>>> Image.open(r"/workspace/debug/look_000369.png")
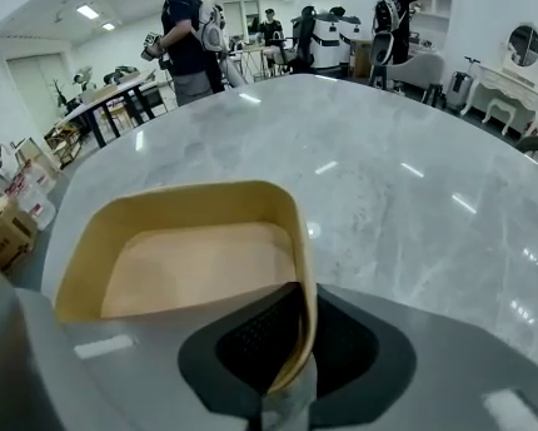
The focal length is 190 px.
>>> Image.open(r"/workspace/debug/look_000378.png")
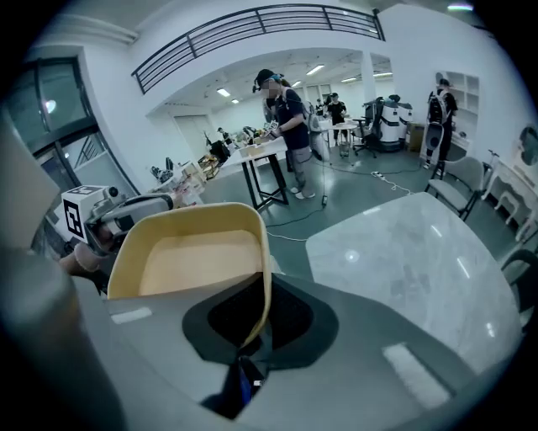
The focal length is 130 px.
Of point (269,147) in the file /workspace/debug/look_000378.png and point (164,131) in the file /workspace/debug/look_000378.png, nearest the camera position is point (269,147) in the file /workspace/debug/look_000378.png.
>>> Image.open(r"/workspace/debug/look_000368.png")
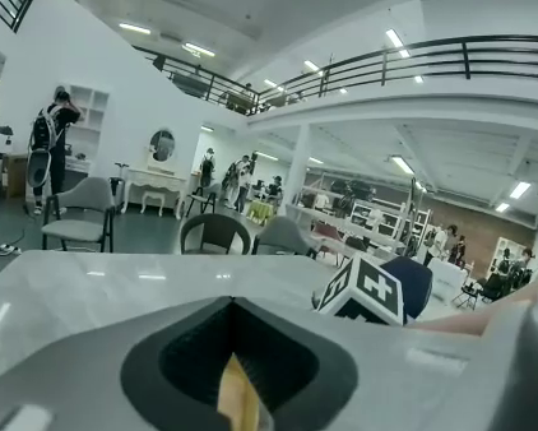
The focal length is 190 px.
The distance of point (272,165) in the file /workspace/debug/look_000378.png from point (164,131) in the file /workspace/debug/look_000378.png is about 343 cm.
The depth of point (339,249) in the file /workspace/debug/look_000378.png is 31 cm.
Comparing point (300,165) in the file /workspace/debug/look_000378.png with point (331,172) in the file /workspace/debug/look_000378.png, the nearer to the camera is point (300,165) in the file /workspace/debug/look_000378.png.
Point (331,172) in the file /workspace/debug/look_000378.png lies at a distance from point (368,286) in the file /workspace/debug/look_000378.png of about 203 cm.
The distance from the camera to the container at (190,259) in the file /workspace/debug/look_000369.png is 13 cm.
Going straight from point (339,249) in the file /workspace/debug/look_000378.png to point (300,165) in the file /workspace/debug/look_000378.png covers 117 cm.
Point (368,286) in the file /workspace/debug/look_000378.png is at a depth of 22 cm.
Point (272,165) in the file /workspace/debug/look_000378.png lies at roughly 134 cm from the camera.
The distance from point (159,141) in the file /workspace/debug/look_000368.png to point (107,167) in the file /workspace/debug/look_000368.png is 99 cm.
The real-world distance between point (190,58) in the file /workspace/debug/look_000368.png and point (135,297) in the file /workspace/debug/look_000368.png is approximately 838 cm.
